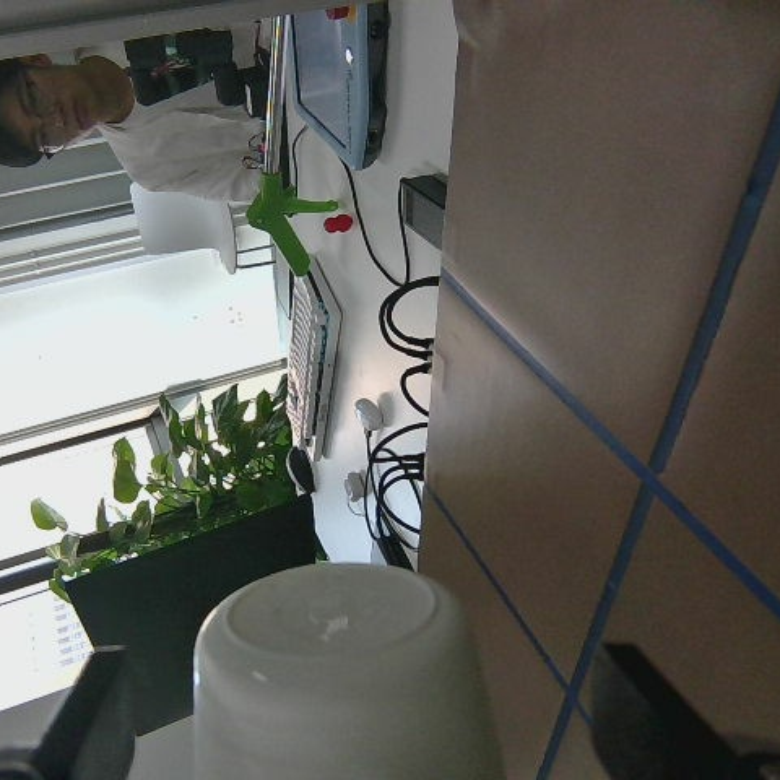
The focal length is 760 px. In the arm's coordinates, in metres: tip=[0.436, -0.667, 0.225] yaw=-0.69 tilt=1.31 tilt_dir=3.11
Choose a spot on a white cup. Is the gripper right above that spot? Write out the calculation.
White cup: at (337, 670)
Spot straight below the gripper: (357, 662)
Gap right in the image ≈ 0.010 m (as if seen from straight overhead; perspective puts the point's pixel left of the landing spot)
Gap up in the image ≈ 0.022 m
Image right, in the arm's axes = (cos(yaw), sin(yaw)) = (cos(-0.69), sin(-0.69)) = (0.771, -0.637)
Image up, in the arm's axes = (-sin(yaw), cos(yaw)) = (0.637, 0.771)
Move = gap right · image right + gap up · image up = 0.010 · (0.771, -0.637) + 0.022 · (0.637, 0.771) = (0.022, 0.011) m
New position = tip + move = (0.436, -0.667) + (0.022, 0.011) = (0.458, -0.656) m
Distance to move = √(0.022² + 0.011²) = 0.025 m
Lined up (within 0.02 m)? 0.025 ≥ 0.02, so no
